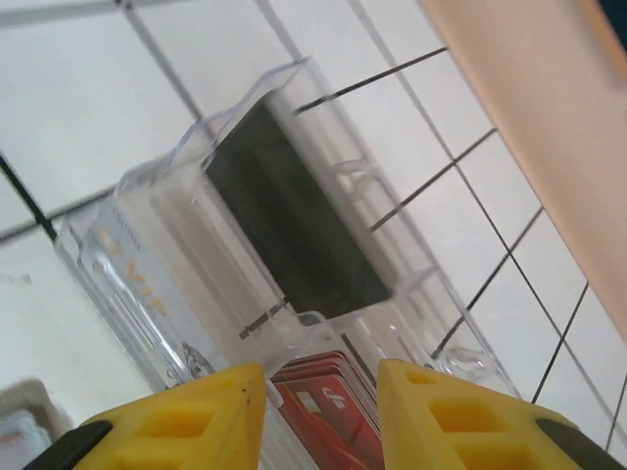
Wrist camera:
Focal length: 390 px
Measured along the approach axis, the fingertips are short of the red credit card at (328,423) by 4.2 cm.
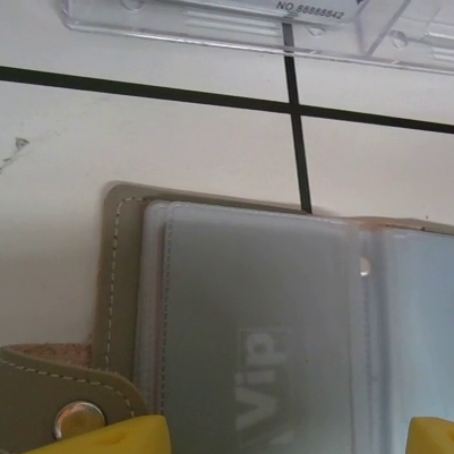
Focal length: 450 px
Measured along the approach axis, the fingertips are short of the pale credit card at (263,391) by 2.2 cm.
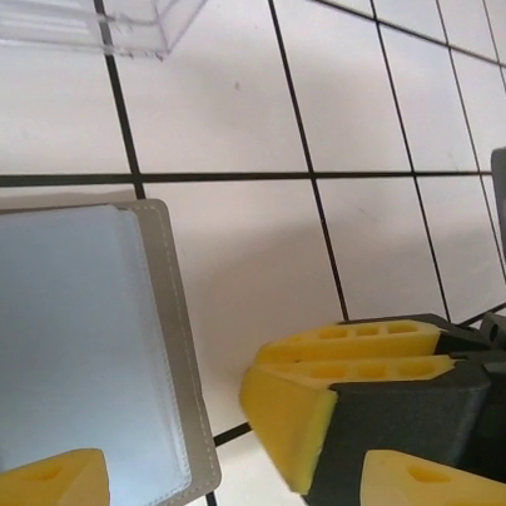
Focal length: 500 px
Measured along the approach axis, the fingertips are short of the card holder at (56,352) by 5.0 cm.
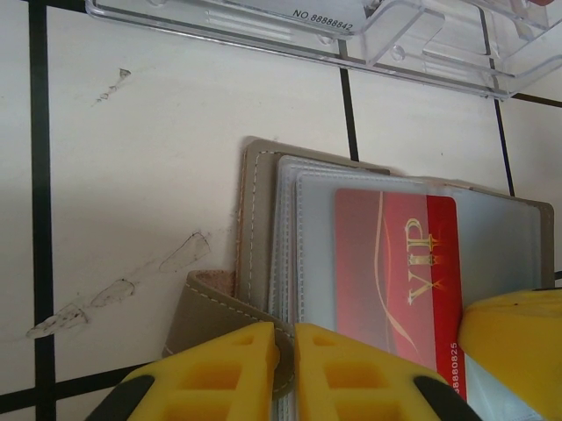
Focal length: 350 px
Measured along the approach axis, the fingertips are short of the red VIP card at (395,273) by 2.5 cm.
